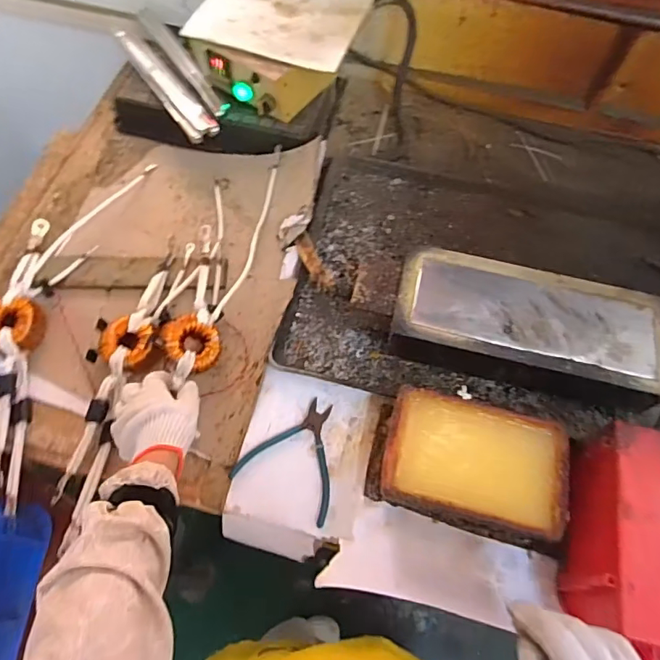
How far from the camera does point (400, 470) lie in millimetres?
562

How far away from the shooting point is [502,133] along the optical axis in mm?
924

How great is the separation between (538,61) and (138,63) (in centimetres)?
69.1

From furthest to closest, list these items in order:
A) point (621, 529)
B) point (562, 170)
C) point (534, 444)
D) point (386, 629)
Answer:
1. point (386, 629)
2. point (562, 170)
3. point (534, 444)
4. point (621, 529)

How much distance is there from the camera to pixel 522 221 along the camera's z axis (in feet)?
2.68

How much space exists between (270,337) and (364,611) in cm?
93.6

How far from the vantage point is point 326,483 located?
2.015ft

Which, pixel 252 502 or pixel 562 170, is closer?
pixel 252 502

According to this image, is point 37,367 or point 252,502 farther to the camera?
point 37,367

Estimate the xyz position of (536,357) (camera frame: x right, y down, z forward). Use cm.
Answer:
(25.0, 3.4, 61.2)

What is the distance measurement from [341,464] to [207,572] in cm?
81.9

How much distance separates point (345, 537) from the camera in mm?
587

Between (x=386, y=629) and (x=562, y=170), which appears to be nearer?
(x=562, y=170)

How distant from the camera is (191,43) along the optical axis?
82.5 cm

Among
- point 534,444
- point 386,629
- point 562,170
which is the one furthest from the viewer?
point 386,629

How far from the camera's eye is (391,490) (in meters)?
0.55

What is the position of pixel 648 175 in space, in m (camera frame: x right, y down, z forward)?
(0.571, -0.278, 0.908)

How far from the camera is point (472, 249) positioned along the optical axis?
30.25 inches

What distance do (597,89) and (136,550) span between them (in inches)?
39.12

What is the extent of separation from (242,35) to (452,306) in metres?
0.54

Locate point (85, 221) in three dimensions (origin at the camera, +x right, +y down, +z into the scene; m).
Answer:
(-0.387, -0.171, 0.799)

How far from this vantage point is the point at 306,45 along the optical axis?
78.9 cm

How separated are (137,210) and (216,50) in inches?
10.96
